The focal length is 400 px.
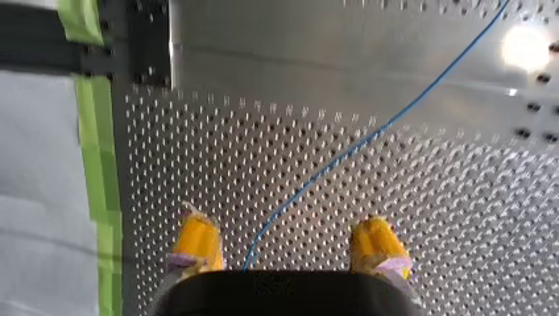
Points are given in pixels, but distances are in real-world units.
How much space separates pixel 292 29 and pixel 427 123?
189mm

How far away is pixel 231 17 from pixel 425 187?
308mm

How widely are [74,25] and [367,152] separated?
38.9 centimetres

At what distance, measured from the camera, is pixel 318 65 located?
1.497ft

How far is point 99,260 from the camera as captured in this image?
631 millimetres

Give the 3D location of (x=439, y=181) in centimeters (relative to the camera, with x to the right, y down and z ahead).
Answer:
(19.3, 1.4, 48.4)

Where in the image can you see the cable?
(342,157)

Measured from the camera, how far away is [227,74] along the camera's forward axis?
0.479 m

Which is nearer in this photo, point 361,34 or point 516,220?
point 361,34

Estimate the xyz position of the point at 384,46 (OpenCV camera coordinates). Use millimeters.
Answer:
(113, -134, 436)

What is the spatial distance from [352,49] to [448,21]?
3.98 inches

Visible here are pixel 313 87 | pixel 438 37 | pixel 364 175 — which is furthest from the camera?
pixel 364 175

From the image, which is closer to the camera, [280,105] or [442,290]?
[280,105]

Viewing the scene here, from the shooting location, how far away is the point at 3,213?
64.0cm

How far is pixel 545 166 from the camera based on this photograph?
0.456 meters

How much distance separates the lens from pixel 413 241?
0.522 m

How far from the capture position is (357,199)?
516 millimetres

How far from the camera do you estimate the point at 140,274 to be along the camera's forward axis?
0.628 m
